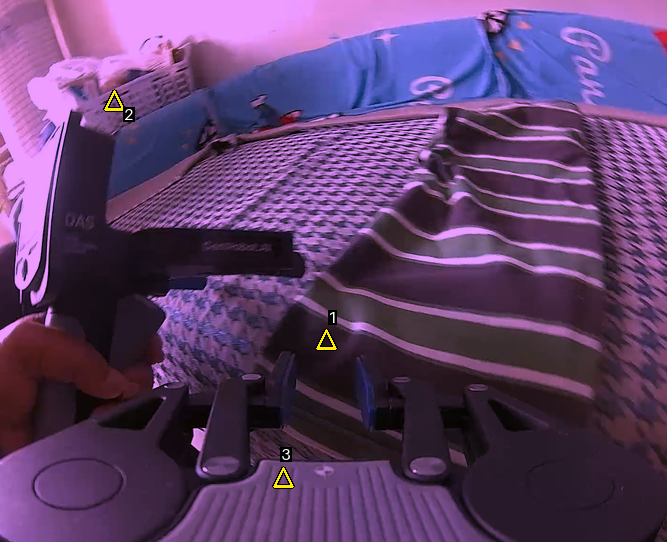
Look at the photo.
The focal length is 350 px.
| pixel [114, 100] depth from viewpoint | 67 centimetres |
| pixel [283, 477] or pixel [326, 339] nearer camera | pixel [283, 477] |
